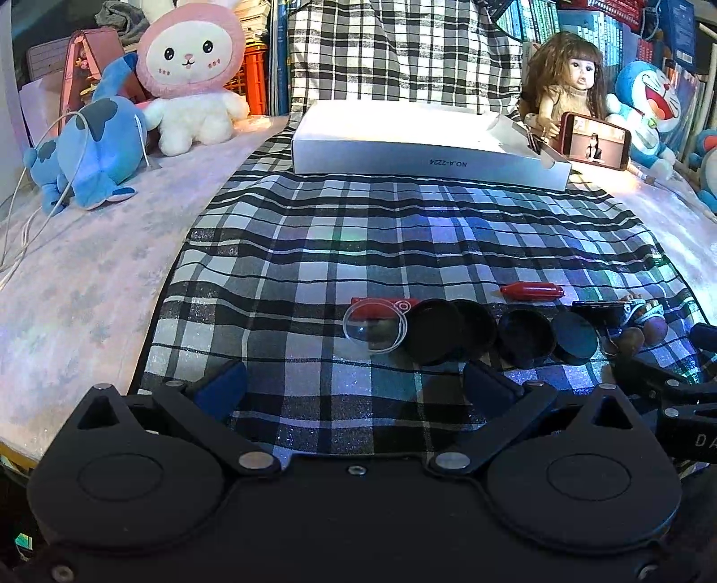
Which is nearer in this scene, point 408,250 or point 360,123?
point 408,250

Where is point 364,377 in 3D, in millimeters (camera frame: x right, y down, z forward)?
(4, 44, 149)

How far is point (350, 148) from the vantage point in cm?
29.7

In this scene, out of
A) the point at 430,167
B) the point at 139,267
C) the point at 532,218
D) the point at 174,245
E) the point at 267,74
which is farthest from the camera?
the point at 267,74

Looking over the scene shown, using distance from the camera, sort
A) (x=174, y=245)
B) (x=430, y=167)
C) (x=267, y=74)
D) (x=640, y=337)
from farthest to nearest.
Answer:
(x=267, y=74)
(x=430, y=167)
(x=174, y=245)
(x=640, y=337)

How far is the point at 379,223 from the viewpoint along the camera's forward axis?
24.9 cm

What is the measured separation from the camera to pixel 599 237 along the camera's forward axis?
250 millimetres

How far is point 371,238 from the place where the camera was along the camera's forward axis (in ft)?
0.769

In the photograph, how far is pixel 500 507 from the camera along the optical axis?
0.043m

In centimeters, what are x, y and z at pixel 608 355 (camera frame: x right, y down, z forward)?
(15.0, 4.4, 15.4)

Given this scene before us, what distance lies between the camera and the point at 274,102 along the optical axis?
527 mm

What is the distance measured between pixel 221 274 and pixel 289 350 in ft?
0.251

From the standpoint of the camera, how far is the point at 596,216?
0.281 meters

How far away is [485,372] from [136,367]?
0.169 meters

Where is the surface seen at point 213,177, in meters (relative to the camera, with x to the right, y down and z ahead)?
(-0.153, -0.112, 0.327)

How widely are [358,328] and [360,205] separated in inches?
5.08

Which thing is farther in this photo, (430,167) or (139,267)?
(430,167)

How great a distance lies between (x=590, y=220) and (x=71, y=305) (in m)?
0.464

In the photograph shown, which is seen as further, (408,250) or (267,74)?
(267,74)

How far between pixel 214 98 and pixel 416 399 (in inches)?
19.24

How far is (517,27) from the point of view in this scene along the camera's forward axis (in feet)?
1.551

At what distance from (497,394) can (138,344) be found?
18.2 centimetres

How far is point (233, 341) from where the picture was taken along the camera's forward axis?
0.164 meters
